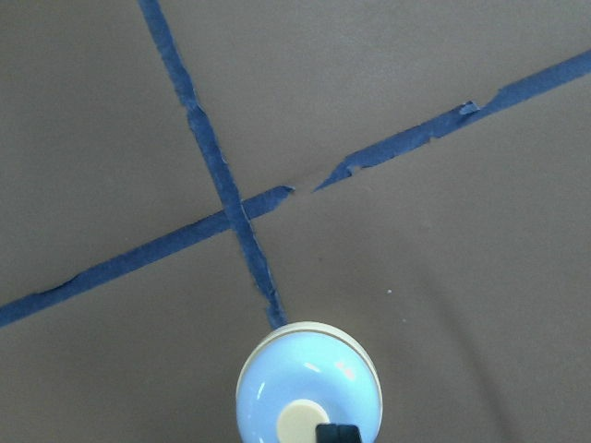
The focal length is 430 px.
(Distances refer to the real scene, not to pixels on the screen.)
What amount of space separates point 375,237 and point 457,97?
0.079m

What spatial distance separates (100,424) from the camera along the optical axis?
0.209 meters

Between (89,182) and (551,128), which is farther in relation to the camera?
(89,182)

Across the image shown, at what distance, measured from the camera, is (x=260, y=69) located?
21.7 cm

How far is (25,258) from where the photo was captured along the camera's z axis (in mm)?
220

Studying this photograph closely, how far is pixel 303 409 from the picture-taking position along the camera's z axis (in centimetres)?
15.7

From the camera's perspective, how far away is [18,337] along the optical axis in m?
0.217

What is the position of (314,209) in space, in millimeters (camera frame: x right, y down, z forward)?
(9, -5, 208)

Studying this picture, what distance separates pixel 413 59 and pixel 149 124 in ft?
0.449

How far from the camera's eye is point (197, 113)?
21.8 centimetres

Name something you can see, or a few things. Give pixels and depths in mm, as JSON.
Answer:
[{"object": "cream button", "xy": [297, 423], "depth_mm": 156}]

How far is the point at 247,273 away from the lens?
208mm

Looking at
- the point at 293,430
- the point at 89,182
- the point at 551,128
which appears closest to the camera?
the point at 293,430

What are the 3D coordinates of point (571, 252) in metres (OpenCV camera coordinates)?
(0.125, 0.015, 0.195)

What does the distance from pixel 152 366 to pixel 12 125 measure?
148 mm

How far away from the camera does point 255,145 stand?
21.3 cm

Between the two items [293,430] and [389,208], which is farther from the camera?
[389,208]

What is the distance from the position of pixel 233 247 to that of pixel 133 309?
59 mm
